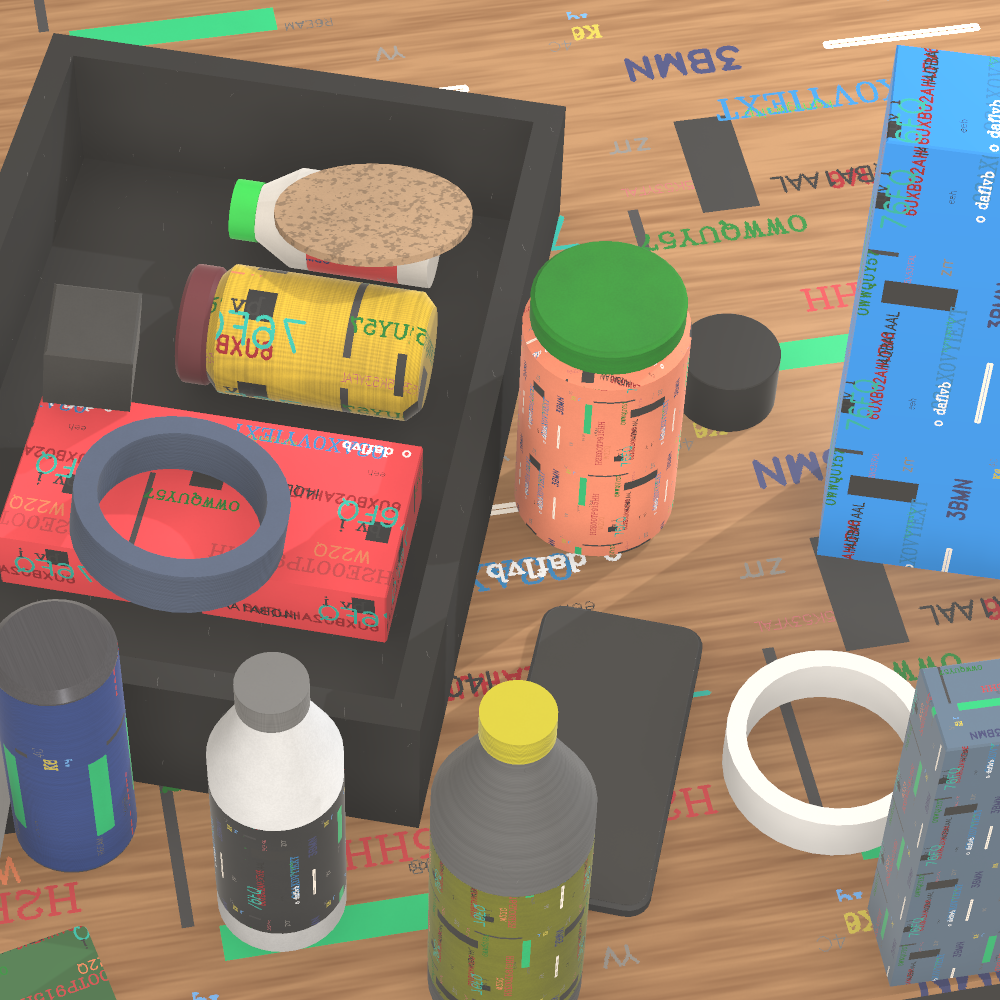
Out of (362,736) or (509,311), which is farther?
(509,311)

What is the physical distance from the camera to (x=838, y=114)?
1.702 meters

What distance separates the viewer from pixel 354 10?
5.715ft

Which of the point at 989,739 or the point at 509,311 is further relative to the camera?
the point at 509,311

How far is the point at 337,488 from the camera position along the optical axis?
1485 millimetres

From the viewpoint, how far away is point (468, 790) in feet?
4.072

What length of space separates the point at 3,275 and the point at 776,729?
42.5 cm

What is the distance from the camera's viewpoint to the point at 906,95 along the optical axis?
1.321 m

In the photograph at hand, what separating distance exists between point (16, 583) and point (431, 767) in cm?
21.7

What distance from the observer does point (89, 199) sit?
5.397ft

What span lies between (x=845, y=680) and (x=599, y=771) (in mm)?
121

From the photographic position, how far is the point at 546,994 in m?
1.328

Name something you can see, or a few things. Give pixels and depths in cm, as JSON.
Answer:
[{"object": "box", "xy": [209, 518], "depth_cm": 147.3}, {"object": "block", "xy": [91, 347], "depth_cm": 147.8}]

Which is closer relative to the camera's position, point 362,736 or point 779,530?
point 362,736

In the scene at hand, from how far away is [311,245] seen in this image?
1.527 meters

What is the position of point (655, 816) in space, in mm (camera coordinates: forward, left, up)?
(1415, -68, -139)

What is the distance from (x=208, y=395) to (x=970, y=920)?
46.3 cm

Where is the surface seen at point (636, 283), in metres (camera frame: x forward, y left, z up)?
(1.427, -0.060, 0.096)
